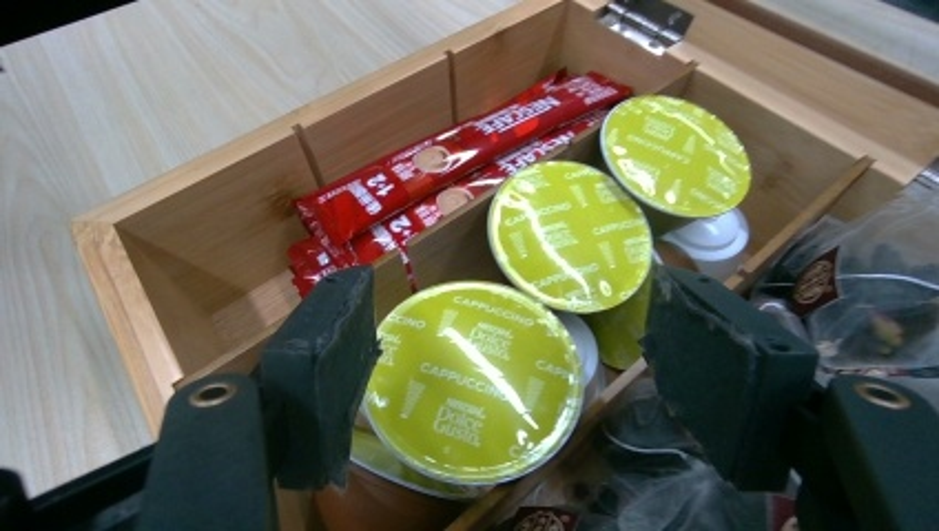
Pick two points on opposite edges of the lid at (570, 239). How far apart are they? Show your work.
Physical span: about 5.3 cm
Endpoints: (509, 178), (628, 297)
Span in the image = sqrt((628 - 509)^2 + (297 - 178)^2) = 168 px
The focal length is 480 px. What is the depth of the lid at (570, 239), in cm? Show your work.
Depth = focal length * physical span / span in the image = 480 * 5.3 / 168 = 15.1 cm
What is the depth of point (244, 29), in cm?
34.6
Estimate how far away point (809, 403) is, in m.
0.065
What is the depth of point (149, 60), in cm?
32.9
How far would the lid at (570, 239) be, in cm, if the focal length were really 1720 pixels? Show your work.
Depth = focal length * physical span / span in the image = 1720 * 5.3 / 168 = 54.3 cm
